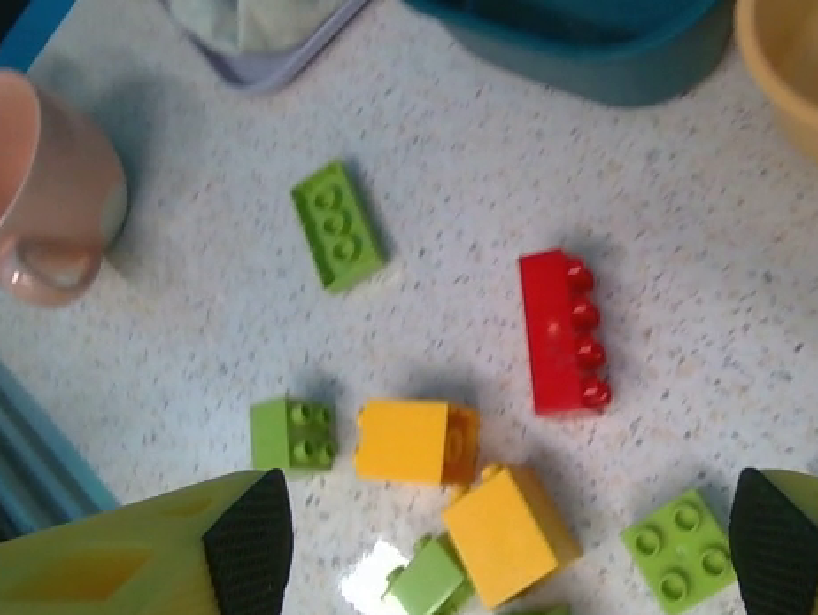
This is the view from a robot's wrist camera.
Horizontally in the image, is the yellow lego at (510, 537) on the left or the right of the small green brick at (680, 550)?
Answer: left
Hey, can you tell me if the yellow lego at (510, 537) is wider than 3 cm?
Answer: yes
